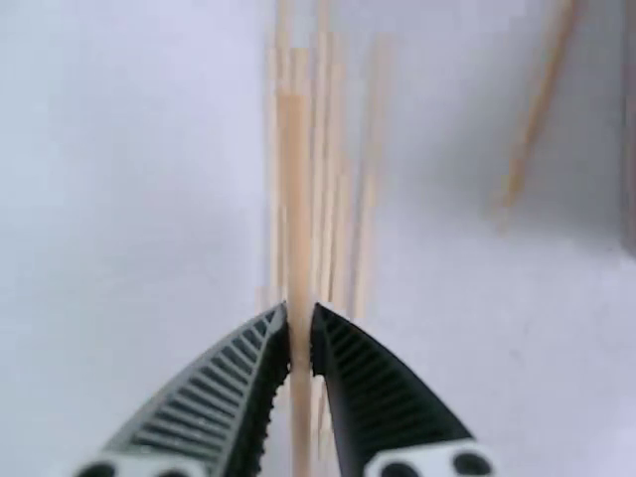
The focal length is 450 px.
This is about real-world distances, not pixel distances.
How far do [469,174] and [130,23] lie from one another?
0.172 m

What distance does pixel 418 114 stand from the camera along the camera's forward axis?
0.615 feet

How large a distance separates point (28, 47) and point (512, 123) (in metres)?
0.240

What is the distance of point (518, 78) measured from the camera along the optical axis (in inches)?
6.85

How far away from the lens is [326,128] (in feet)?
0.657

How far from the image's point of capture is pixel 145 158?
22.9 cm

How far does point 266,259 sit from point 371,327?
0.198 feet

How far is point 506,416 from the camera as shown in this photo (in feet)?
0.656

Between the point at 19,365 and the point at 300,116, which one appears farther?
the point at 19,365

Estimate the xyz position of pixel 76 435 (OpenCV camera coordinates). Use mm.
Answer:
(-153, 123, 283)

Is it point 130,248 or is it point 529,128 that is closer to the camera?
point 529,128

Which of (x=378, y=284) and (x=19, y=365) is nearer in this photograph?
(x=378, y=284)

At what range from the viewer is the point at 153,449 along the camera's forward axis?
7.8 cm

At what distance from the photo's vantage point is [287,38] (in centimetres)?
19.6

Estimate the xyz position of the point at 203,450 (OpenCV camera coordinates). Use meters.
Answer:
(-0.020, 0.037, 0.079)

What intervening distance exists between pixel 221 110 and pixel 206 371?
0.146 meters

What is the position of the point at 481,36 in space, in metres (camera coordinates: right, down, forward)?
(0.063, -0.079, 0.174)

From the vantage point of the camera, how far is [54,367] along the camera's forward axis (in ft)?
0.910

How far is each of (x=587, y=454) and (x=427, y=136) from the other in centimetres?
15.2

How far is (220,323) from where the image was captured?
23.6 centimetres

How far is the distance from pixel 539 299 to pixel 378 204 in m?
0.078
